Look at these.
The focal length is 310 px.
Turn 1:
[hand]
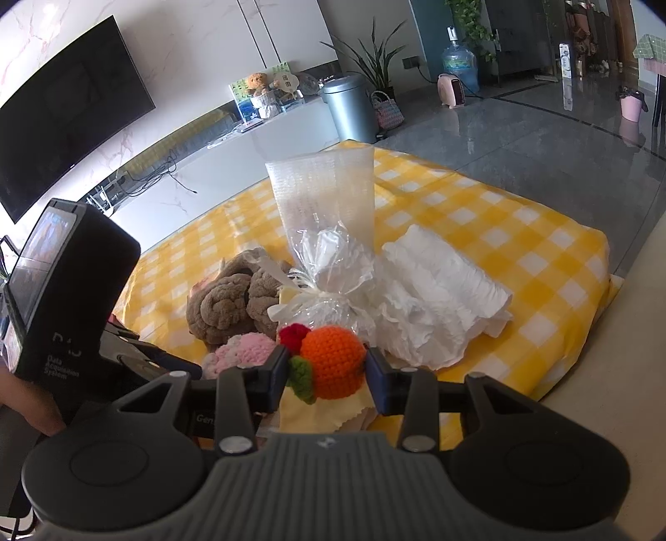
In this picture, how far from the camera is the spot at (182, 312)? 1.3 feet
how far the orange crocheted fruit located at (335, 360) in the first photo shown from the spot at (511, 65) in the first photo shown 9.5 feet
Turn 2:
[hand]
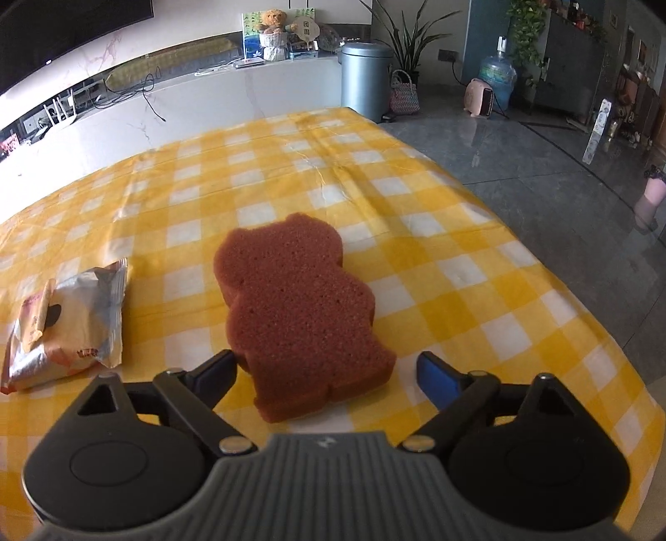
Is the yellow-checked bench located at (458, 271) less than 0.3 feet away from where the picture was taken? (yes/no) no
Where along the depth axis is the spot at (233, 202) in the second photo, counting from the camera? 0.8 feet
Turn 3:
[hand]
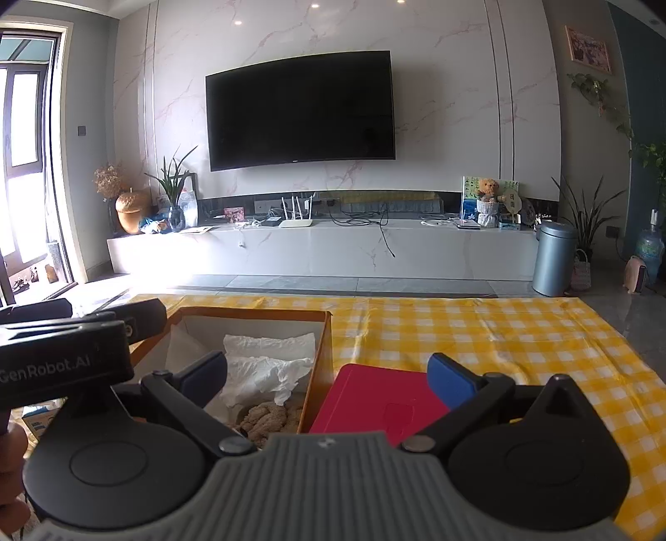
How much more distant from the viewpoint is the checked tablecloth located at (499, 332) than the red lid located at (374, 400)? 0.8 feet
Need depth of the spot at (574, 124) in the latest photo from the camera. 4.5 feet
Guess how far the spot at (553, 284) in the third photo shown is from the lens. 4.5 feet
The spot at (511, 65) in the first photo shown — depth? 5.9 feet
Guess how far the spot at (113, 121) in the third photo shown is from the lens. 6.1 feet
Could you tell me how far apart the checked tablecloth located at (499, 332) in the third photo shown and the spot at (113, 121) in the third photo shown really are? 9.4 feet
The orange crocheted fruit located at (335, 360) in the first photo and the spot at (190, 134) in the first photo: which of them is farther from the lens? the spot at (190, 134) in the first photo
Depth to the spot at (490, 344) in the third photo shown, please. 1.5 feet
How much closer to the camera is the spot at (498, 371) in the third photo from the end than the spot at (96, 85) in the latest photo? 4.8 feet
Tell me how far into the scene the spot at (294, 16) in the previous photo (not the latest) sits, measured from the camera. 3.7 feet
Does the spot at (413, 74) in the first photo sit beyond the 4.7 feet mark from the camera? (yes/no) yes
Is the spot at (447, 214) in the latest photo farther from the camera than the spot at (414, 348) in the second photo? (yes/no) yes
